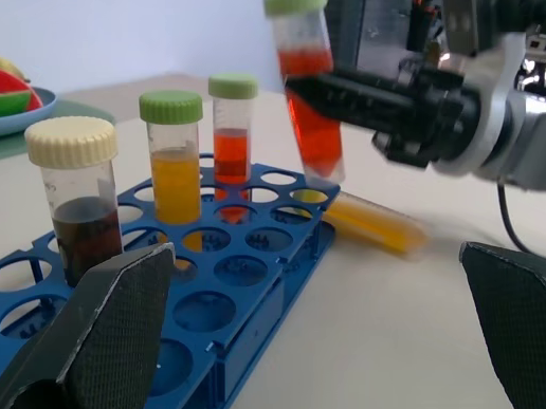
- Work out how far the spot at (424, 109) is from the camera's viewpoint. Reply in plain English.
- Depth: 23.6 cm.
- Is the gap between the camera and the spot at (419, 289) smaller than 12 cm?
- No
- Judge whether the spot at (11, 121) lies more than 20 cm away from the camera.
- Yes
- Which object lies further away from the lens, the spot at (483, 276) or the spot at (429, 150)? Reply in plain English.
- It's the spot at (429, 150).
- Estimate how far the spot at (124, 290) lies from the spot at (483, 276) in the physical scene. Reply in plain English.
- About 7.4 cm.
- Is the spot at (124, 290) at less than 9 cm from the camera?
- Yes
